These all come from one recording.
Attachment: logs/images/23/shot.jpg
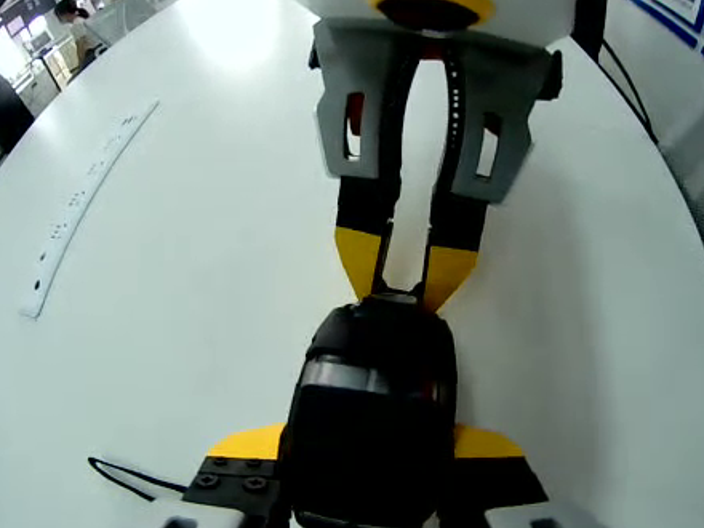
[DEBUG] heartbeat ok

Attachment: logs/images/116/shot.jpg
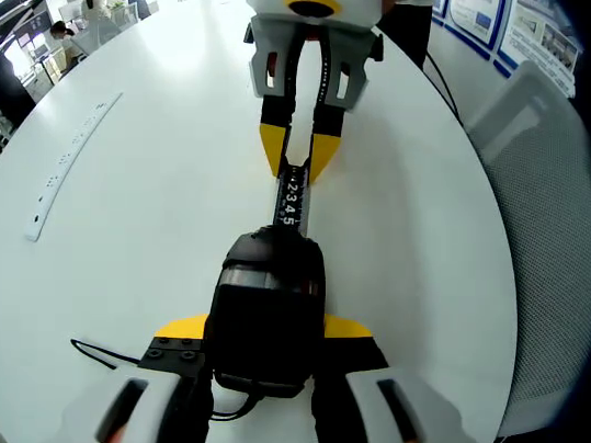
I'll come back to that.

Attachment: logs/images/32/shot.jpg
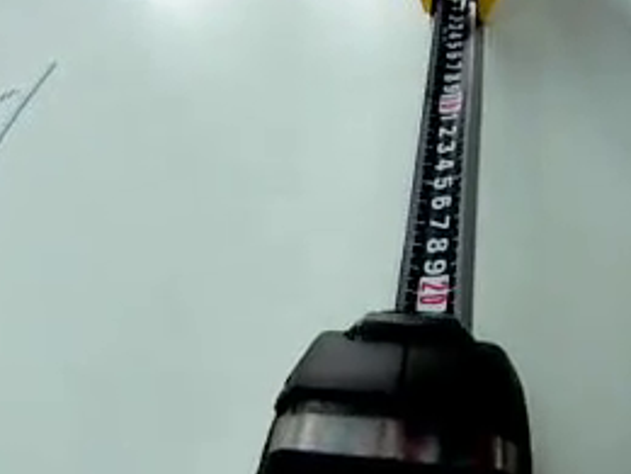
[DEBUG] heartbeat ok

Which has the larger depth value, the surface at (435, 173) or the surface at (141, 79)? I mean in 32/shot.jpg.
The surface at (141, 79).
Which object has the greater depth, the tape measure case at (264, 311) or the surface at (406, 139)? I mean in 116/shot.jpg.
The surface at (406, 139).
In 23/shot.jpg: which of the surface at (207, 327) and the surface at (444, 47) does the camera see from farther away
The surface at (207, 327).
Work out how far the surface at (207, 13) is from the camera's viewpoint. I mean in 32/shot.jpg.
365 mm.
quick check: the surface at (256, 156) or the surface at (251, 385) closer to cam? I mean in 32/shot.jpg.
The surface at (251, 385).
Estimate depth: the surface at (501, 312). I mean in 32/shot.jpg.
164 mm.
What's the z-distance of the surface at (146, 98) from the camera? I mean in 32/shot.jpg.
300 mm.
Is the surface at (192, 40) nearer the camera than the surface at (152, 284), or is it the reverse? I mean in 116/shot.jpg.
The surface at (152, 284).
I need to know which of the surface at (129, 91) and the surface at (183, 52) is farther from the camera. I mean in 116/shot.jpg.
The surface at (183, 52).
